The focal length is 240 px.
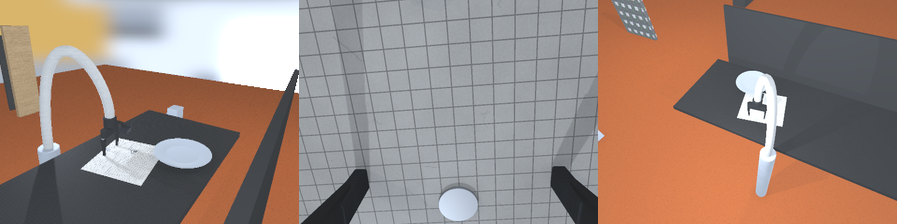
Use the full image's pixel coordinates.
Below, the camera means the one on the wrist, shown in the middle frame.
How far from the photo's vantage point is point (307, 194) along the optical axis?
128 millimetres

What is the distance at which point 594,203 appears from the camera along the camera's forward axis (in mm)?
89

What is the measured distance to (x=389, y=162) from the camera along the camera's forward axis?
4.77 inches

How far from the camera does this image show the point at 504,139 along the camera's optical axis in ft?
0.380

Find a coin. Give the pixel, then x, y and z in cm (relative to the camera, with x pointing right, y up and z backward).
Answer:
(458, 203), at (0.5, -4.9, -12.6)

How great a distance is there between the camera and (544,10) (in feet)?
0.320

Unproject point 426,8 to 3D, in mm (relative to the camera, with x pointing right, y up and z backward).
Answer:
(-9, 43, -98)

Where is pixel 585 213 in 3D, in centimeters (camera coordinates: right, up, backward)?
(5.2, -3.9, -9.0)

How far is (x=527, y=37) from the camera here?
10.1cm

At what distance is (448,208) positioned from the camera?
0.127 meters

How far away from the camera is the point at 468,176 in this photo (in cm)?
12.3
